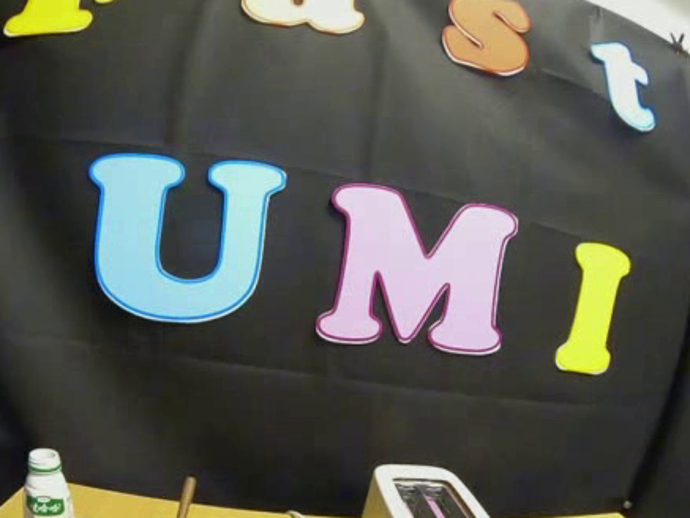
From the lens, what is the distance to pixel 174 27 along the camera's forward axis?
0.791 metres

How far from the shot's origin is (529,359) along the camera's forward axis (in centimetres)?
84.7

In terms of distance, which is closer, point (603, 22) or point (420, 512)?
point (420, 512)

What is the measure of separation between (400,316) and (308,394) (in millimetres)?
208

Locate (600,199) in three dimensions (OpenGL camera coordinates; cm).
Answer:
(51.0, 15.2, -91.5)

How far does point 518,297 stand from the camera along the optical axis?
86.2cm

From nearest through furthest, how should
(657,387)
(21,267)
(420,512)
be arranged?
(420,512) < (21,267) < (657,387)

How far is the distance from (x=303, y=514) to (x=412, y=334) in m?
0.399

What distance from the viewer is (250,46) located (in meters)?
0.825

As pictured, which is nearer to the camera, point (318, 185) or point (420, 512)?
point (420, 512)

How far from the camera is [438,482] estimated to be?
609 mm

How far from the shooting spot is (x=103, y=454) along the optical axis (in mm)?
709

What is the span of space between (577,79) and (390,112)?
46.6cm

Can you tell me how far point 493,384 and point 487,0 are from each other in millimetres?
883

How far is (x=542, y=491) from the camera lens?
2.660 feet

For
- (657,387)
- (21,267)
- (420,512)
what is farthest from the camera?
(657,387)

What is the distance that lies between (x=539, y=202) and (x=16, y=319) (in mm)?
943

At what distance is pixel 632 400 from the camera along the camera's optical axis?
2.856 feet

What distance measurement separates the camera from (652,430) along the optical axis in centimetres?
87.0

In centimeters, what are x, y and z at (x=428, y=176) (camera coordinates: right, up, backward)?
(14.6, 16.5, -86.1)

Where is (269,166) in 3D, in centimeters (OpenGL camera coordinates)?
(-11.8, 17.3, -80.7)

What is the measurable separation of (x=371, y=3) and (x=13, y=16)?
0.689 metres

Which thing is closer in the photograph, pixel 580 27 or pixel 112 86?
pixel 112 86
